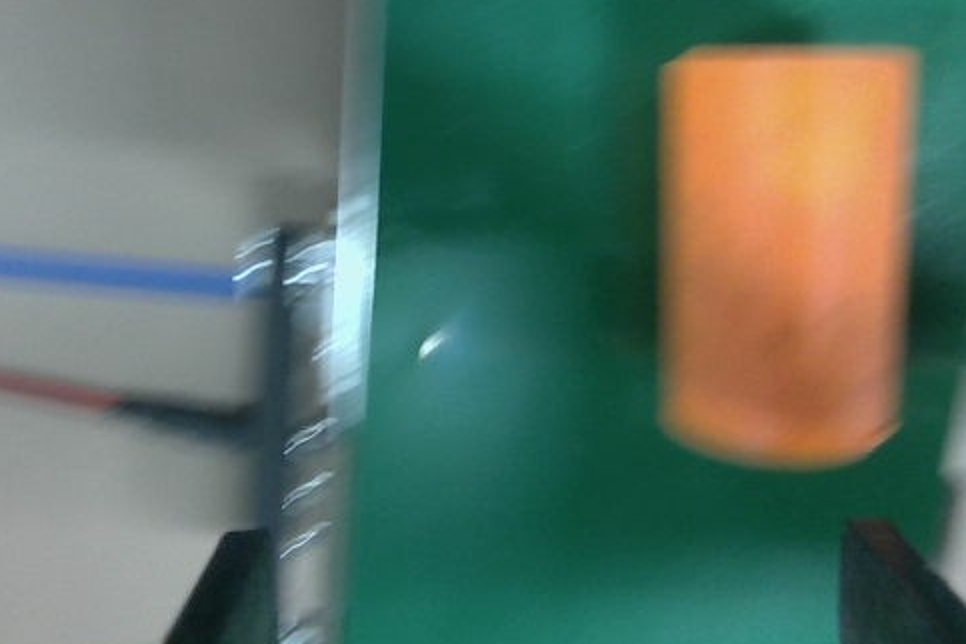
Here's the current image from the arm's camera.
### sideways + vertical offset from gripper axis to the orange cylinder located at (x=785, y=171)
Go 5.5 cm to the right and 6.1 cm up.

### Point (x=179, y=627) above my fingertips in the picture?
No.

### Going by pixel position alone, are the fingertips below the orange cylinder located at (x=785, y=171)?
Yes.

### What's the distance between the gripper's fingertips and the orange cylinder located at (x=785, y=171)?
Close to 9.7 cm.

